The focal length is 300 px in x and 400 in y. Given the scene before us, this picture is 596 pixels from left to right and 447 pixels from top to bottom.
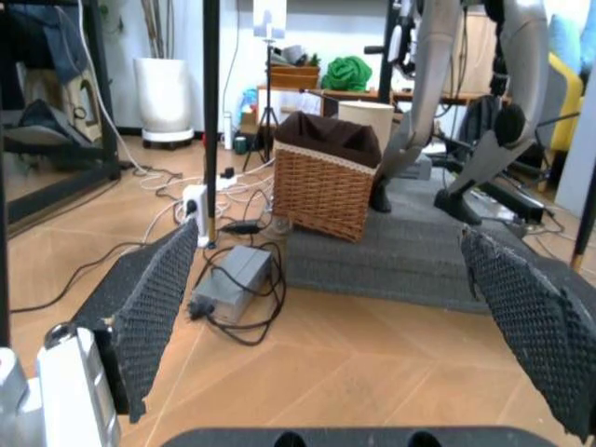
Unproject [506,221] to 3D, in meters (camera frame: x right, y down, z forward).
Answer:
(0.836, -0.005, 1.190)

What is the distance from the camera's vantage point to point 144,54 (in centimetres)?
252.7

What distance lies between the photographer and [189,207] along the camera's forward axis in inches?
42.70

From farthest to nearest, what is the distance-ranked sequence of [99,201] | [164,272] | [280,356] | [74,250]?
[99,201], [74,250], [280,356], [164,272]

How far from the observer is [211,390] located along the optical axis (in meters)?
0.630

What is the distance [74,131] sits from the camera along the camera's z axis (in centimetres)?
166.2

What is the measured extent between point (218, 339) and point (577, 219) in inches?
71.22

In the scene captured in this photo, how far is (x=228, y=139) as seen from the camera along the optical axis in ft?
7.836

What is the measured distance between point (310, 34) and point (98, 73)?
151.0 cm

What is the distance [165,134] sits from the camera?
2.225m

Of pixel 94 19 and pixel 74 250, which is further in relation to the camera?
pixel 94 19

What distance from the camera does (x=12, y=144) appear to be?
5.216 feet

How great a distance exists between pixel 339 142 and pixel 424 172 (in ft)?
1.831

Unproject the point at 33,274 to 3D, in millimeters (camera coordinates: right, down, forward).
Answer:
(-833, 122, 928)

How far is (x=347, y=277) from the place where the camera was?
0.905 m

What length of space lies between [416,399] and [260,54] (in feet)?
7.538

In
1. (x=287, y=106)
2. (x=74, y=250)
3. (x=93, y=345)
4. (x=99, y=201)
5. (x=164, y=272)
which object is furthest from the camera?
(x=287, y=106)

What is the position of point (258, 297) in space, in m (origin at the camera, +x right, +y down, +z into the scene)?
(-0.114, 0.165, 0.885)

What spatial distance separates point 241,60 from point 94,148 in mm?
1254

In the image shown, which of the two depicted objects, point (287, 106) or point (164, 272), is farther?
point (287, 106)

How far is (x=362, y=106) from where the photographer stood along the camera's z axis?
1.243 metres

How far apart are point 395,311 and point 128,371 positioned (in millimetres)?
871
